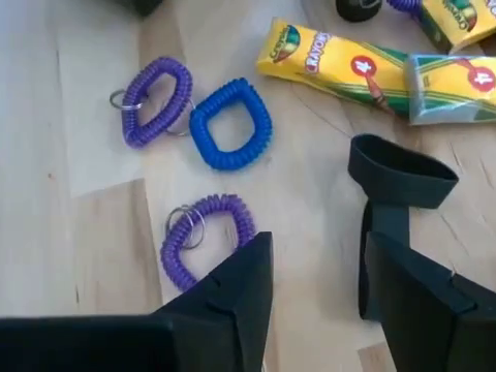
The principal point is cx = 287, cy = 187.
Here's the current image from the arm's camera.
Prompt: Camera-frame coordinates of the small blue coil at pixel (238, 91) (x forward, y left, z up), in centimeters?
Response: (19.9, 3.4, 5.6)

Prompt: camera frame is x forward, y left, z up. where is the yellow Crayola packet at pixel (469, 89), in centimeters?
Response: (17.2, -9.0, 4.9)

